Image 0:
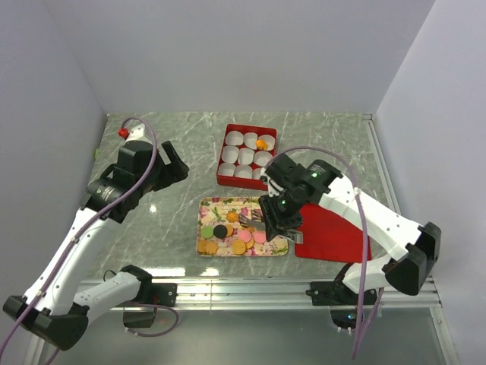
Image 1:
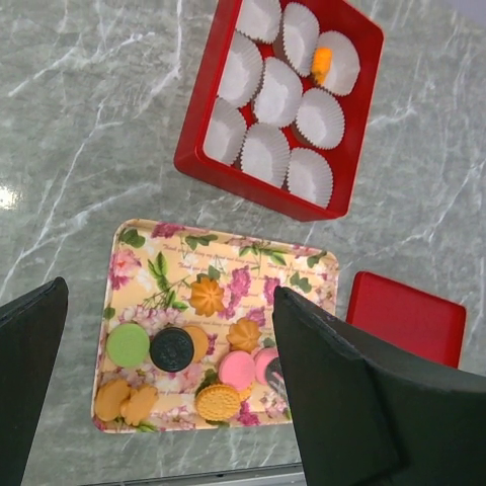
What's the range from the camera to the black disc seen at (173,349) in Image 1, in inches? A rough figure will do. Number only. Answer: 16
